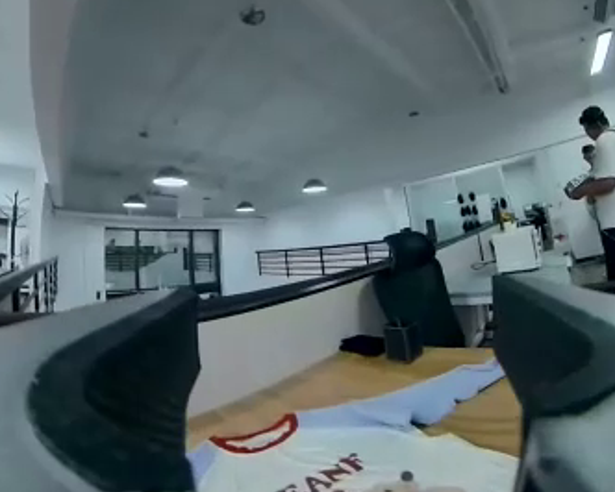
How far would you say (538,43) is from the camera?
2378 mm

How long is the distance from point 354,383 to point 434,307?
0.656 meters

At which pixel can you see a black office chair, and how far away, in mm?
[414, 278], 1263 mm

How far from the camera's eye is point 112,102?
3.761m

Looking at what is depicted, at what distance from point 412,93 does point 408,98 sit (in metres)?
0.209

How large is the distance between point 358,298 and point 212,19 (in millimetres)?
3074

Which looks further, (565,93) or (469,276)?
(565,93)

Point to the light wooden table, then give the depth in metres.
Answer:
(319, 387), 0.815 metres

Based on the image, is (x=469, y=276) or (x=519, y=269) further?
(x=469, y=276)

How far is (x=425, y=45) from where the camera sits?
2.785m

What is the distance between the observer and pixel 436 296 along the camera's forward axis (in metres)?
1.304

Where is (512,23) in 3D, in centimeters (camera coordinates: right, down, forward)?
(251.1, -255.8, 208.9)

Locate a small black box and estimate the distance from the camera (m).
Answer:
(399, 341), 0.864 m

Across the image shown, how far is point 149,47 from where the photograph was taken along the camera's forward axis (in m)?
2.632

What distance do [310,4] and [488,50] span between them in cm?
256.4

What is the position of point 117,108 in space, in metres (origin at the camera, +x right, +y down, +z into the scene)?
(-3.287, -2.049, 3.911)

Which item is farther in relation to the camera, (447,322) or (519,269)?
(519,269)

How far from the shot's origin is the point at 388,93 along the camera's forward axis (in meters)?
4.064

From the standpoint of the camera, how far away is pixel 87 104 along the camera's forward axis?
3.682 m

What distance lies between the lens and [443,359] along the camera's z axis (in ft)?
2.692
